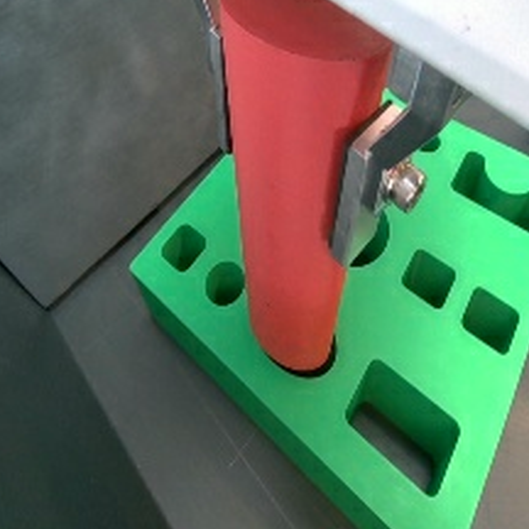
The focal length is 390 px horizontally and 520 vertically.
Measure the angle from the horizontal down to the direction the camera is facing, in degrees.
53 deg
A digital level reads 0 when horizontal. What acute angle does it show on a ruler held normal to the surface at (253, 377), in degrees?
89 deg
